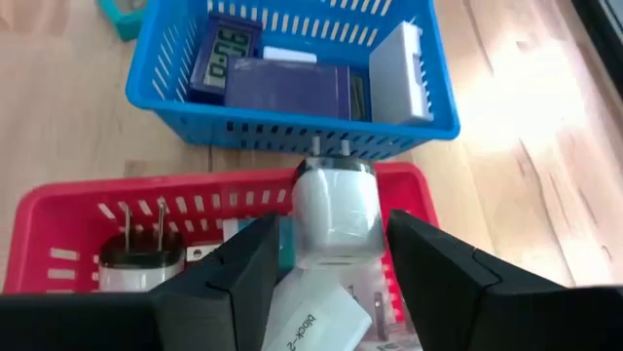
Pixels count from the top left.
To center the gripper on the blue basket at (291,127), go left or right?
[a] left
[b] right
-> a
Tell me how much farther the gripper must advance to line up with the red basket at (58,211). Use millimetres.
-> 10mm
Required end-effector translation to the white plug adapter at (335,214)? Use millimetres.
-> left by 3mm, then up by 9mm, then back by 7mm
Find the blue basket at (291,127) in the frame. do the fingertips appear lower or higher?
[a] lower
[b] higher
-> a
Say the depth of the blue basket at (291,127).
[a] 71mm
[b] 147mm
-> b
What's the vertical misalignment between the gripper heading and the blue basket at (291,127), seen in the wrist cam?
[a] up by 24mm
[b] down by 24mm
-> a
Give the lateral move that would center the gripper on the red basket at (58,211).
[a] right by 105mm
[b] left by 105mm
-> b
